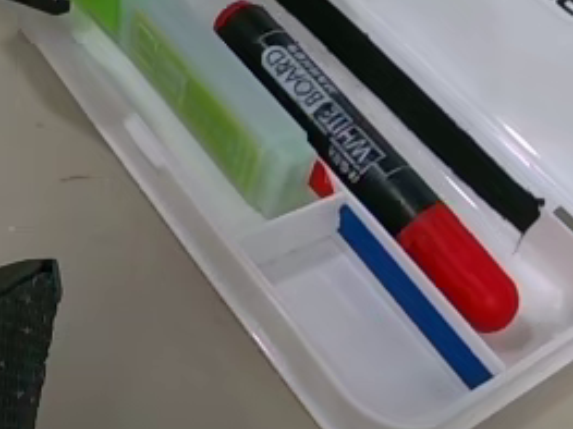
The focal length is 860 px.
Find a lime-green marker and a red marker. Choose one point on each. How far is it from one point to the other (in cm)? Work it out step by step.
Lime-green marker: pixel (255, 142), depth ≈ 23.6 cm
Red marker: pixel (380, 179), depth ≈ 24.5 cm
Offset across the image ≈ 3.6 cm
Depth offset = 24.5 - 23.6 = 0.9 cm
Straight-line distance = sqrt(offset across the image^2 + depth offset^2) = sqrt(3.6^2 + 0.9^2) = 3.7 cm
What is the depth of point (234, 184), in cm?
24.9
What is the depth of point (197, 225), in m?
0.234
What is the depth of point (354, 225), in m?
0.237
